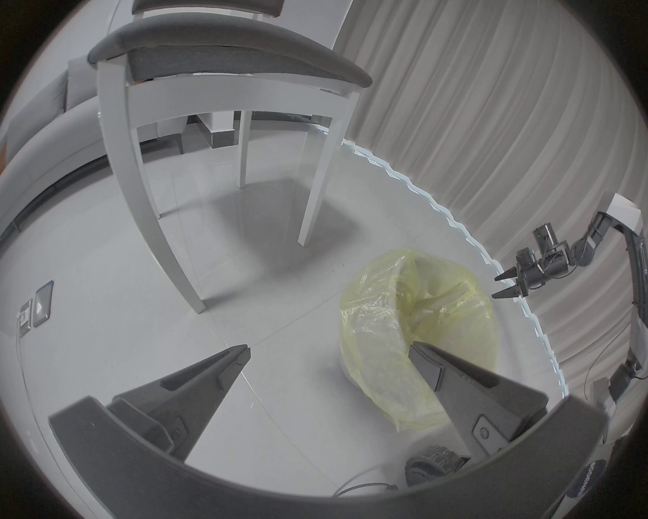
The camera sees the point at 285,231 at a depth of 54.4 centimetres.
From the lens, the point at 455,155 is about 97.1 centimetres away.
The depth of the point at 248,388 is 26.8 centimetres.
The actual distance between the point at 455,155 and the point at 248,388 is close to 163.9 centimetres.
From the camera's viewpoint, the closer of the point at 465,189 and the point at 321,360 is the point at 321,360.
